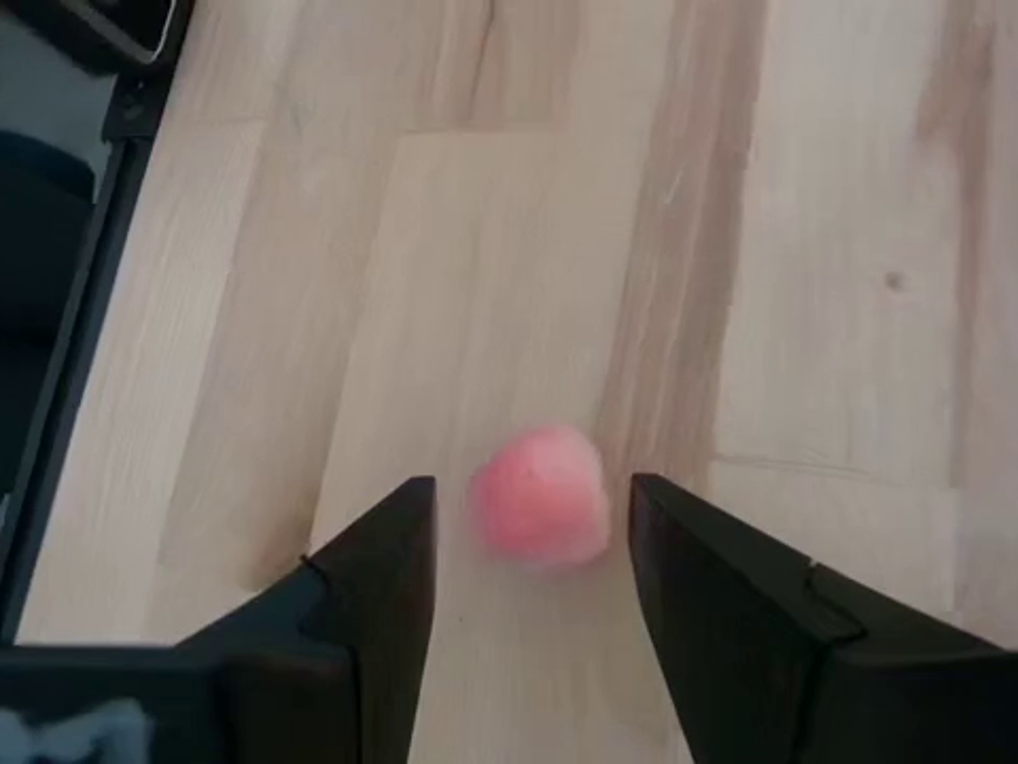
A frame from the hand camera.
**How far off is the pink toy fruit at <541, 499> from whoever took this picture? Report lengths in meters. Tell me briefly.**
Along the camera's viewing axis, the pink toy fruit at <541, 499> is 0.143m out.

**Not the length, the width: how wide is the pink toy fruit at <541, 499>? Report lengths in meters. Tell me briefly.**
For the pink toy fruit at <541, 499>, the width is 0.031m.

